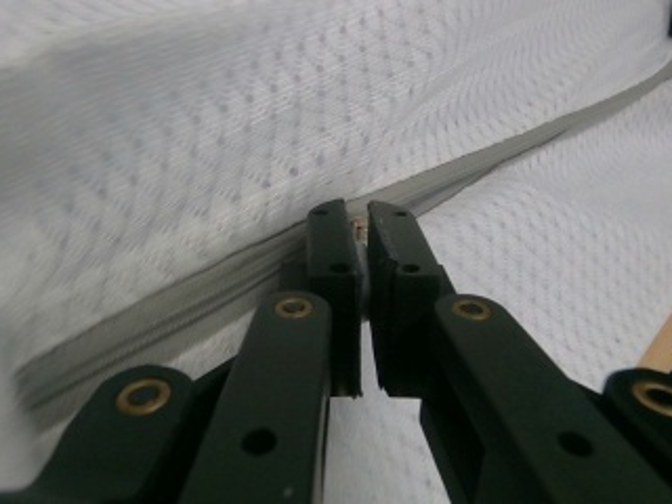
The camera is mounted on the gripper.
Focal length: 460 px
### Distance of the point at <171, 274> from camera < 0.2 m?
Yes

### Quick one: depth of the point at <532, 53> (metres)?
0.195 m

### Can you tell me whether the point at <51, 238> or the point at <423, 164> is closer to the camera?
The point at <51, 238>

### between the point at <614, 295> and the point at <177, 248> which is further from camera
The point at <614, 295>

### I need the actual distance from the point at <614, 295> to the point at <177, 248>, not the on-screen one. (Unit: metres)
0.163 m

